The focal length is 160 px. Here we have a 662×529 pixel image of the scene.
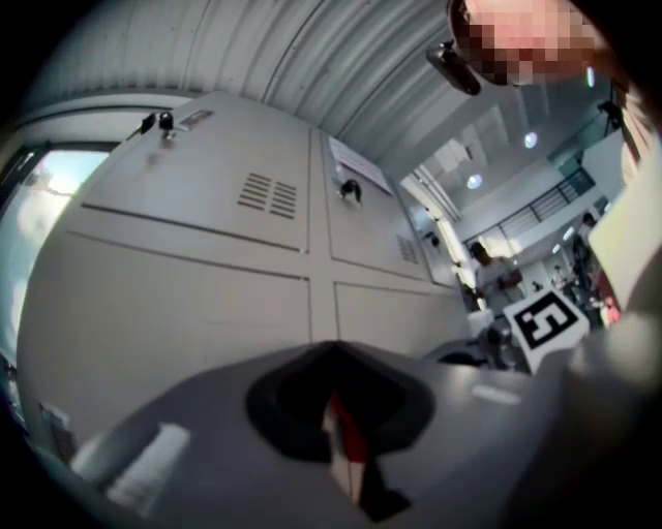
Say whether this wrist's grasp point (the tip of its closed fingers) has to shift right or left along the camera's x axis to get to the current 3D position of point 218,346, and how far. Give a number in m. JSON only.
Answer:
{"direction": "left", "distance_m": 0.088}

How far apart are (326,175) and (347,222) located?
0.372 feet

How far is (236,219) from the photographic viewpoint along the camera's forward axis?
136 millimetres

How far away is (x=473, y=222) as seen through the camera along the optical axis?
5.22 m

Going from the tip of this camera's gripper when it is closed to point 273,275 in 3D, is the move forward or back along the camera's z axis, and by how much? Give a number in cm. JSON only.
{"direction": "forward", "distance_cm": 2.7}

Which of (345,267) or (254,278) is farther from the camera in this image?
(345,267)

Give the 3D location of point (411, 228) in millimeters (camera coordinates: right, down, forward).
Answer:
(222, -101, 407)

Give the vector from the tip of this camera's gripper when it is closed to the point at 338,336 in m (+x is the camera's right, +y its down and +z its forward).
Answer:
(-0.002, 0.019, 0.038)

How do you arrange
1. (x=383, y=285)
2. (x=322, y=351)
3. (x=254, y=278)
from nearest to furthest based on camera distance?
(x=322, y=351) → (x=254, y=278) → (x=383, y=285)

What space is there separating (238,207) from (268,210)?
1.29 inches

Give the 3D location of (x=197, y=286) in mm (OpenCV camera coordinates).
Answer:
(-102, 17, 95)

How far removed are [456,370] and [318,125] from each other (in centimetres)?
168.3

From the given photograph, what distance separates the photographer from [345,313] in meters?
0.16

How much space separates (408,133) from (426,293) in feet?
5.49

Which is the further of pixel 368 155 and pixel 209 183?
pixel 368 155

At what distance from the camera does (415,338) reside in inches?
8.56

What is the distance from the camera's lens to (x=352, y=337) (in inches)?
6.11

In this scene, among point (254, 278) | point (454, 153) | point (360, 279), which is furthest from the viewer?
point (454, 153)

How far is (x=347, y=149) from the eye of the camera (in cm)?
41.1

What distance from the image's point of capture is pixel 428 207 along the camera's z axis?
5.16 metres

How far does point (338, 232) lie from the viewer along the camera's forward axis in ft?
0.70

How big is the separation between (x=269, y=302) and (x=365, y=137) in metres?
1.77

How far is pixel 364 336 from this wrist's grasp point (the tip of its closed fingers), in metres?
0.07

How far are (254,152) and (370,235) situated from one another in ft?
0.75

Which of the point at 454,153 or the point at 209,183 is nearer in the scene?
the point at 209,183

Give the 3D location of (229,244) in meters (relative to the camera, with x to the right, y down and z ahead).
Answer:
(-0.092, -0.018, 0.123)

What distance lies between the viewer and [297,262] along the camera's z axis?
15.7 centimetres
